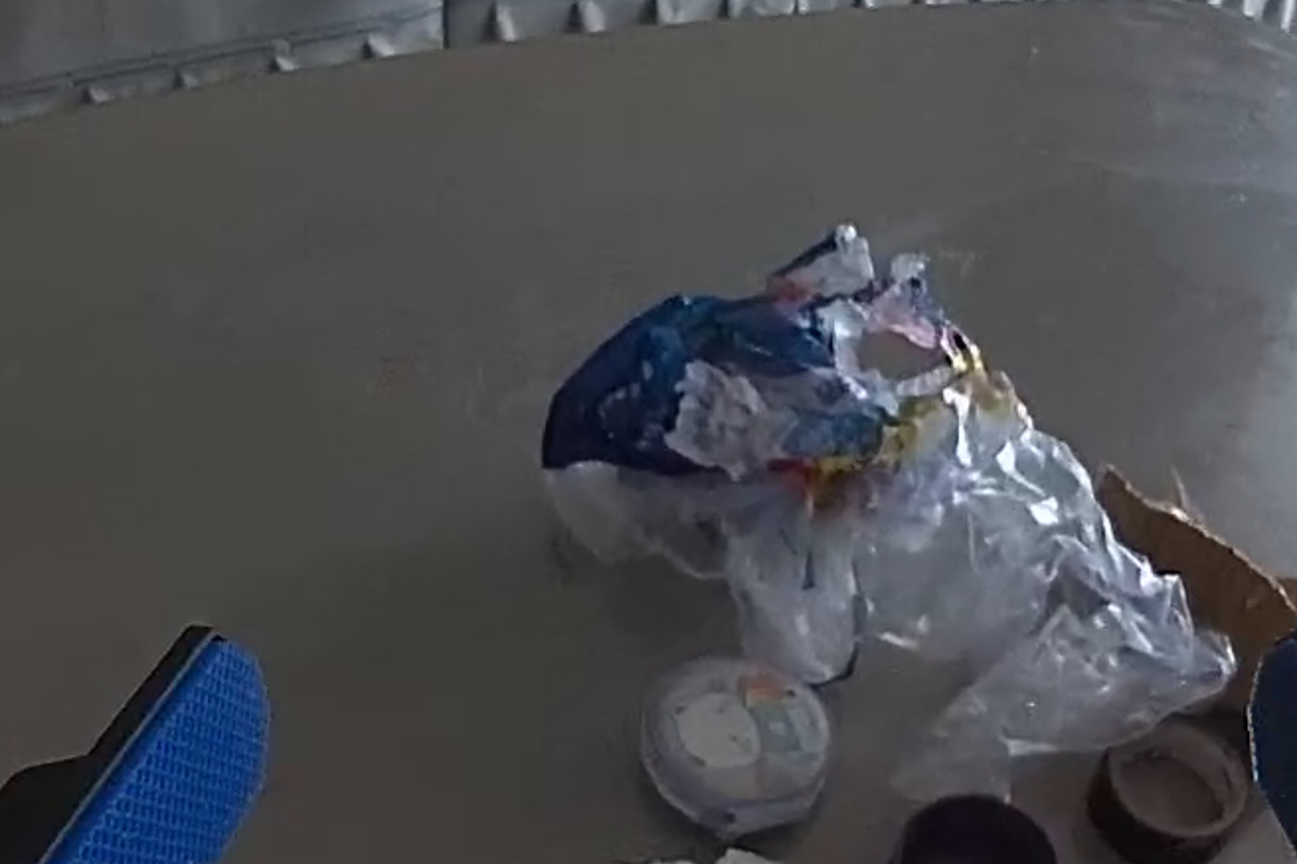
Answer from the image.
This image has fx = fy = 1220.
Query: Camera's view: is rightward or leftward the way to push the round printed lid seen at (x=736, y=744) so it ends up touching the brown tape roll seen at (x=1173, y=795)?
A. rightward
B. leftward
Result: A
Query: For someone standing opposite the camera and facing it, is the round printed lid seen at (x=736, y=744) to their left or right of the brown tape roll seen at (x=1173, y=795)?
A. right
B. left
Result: A
